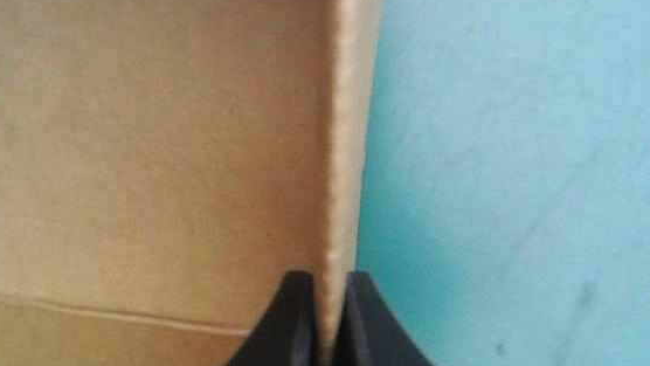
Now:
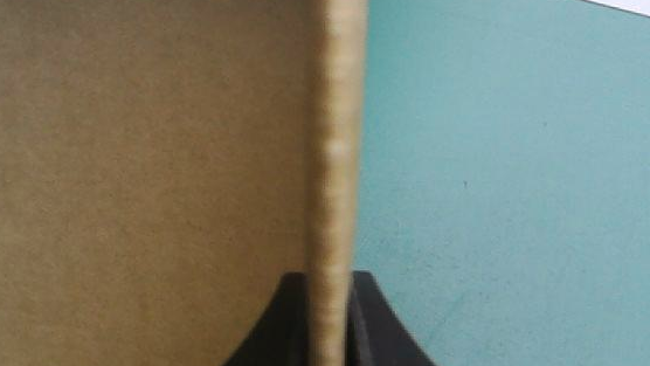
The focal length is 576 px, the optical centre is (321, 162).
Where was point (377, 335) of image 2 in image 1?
on the gripper
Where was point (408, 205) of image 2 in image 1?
out of view
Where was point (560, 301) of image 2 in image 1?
out of view
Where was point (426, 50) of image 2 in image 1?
out of view
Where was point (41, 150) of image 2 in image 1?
out of view
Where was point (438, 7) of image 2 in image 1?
out of view
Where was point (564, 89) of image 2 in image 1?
out of view
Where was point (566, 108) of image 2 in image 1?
out of view
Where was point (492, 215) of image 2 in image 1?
out of view
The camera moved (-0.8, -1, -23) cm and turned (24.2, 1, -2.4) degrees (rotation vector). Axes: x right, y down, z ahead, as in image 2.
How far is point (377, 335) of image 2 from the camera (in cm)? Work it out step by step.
Match in image 1: it moves with the camera, so can't triangulate
Depth: about 9.2 cm
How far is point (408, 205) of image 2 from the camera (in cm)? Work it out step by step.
Match in image 1: out of view, so can't triangulate
Depth: about 46.7 cm
